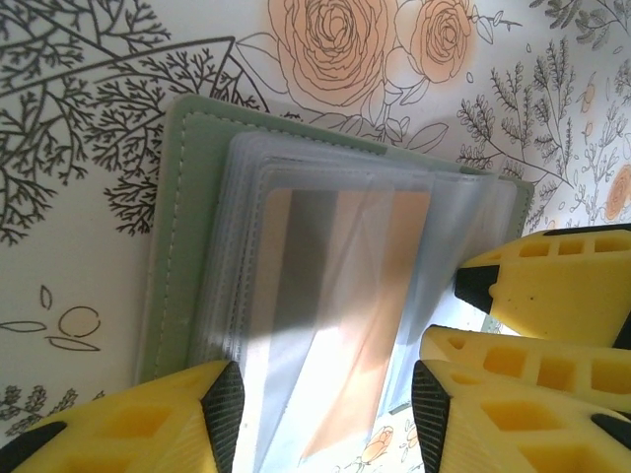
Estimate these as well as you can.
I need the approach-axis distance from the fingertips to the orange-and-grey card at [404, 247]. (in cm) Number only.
3.9

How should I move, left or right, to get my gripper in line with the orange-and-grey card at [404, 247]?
right

